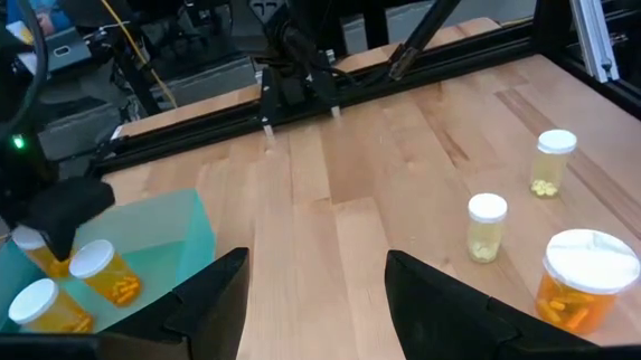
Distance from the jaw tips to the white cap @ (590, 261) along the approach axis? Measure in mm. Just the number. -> 100
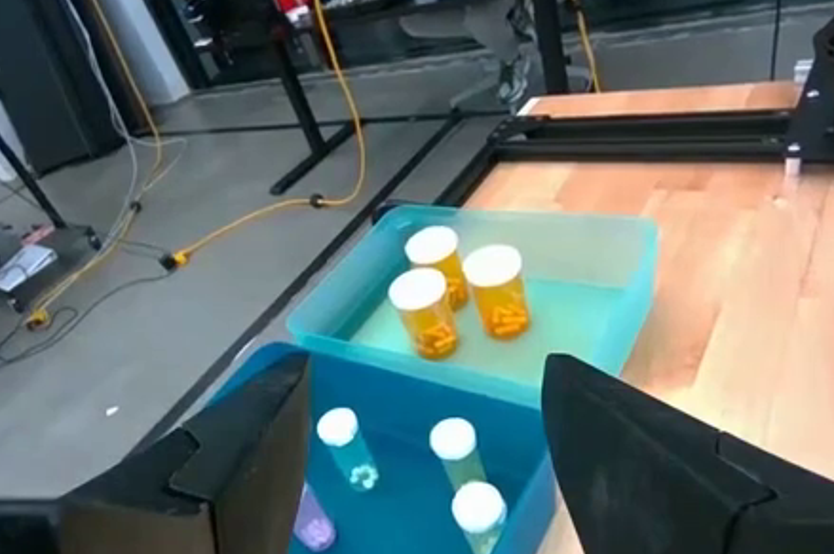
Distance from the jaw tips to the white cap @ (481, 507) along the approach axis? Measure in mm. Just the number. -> 172
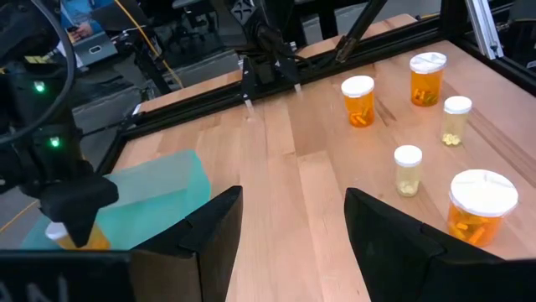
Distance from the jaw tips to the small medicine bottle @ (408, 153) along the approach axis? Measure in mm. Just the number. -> 170
